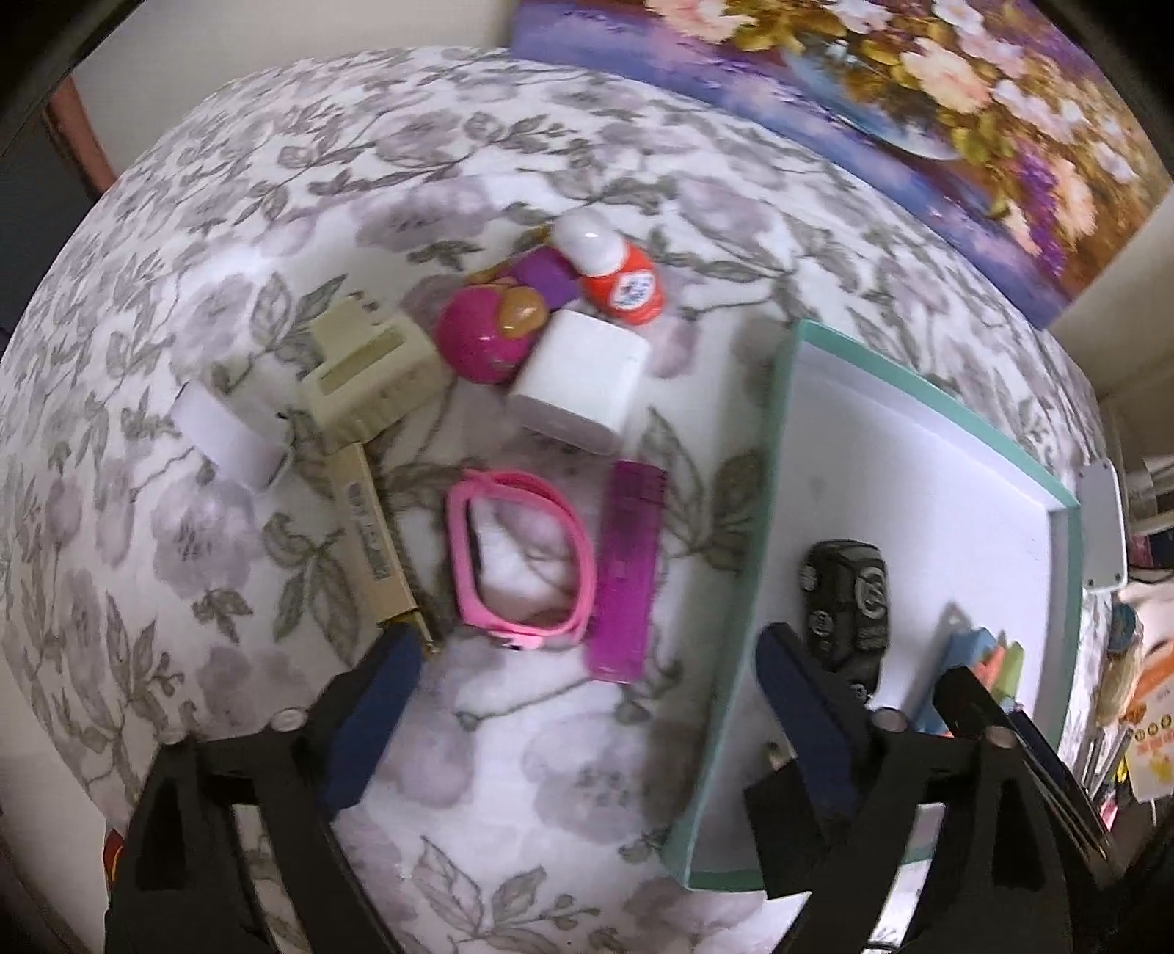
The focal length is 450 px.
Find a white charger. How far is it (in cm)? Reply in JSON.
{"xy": [580, 382], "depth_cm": 15.3}
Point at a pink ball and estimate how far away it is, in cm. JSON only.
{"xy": [485, 331], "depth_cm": 14.7}
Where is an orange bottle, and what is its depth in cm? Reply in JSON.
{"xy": [617, 272], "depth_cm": 14.5}
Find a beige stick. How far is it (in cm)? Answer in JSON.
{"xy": [375, 544], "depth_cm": 14.0}
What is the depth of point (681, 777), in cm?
15.1
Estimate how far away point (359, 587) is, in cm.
15.4
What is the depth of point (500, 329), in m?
0.148
